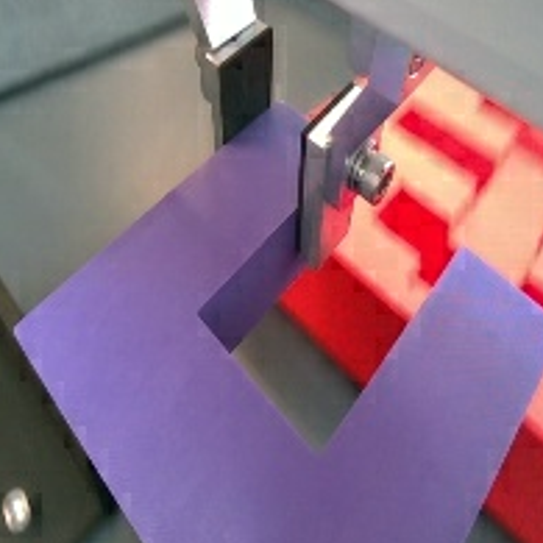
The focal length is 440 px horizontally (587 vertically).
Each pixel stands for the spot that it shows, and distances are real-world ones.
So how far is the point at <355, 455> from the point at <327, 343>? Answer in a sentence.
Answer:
They're about 138 millimeters apart.
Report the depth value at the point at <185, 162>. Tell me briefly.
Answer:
Around 319 millimeters.
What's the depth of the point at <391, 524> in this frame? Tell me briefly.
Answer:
Approximately 94 millimeters.
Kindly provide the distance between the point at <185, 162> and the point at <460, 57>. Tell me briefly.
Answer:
Somewhere around 271 millimeters.
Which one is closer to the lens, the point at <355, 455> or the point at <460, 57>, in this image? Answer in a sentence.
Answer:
It looks like the point at <460, 57> is nearer.
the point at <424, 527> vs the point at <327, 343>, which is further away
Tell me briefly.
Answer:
the point at <327, 343>
